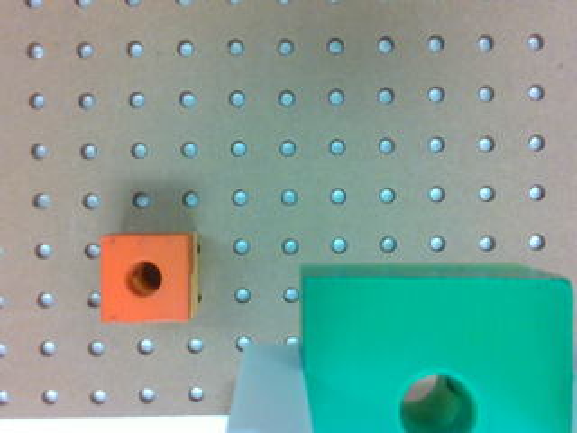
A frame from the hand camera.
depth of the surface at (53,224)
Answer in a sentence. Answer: That's 28.4 centimeters.
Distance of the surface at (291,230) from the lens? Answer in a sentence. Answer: It's about 28.4 centimeters away.
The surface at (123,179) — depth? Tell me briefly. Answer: Somewhere near 28.3 centimeters.
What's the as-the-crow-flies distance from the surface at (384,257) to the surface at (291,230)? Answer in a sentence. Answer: It comes to 5.0 centimeters.
